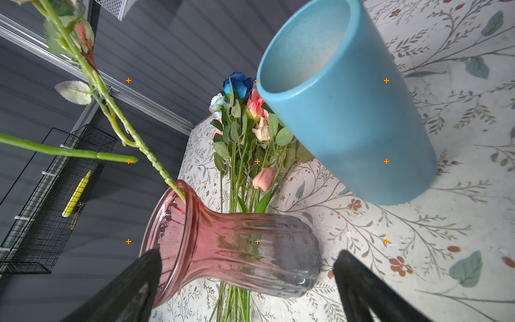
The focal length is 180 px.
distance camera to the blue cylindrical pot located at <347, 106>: 10.6 centimetres
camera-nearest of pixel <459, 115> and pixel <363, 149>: pixel <363, 149>
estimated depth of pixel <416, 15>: 28.5 centimetres
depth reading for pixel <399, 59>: 28.0 centimetres
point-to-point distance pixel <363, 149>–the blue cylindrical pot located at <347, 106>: 4.4 centimetres
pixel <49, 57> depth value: 65.4 centimetres
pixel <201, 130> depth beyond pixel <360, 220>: 56.8 centimetres
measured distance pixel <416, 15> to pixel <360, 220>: 31.4 centimetres
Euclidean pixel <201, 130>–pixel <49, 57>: 57.9 centimetres
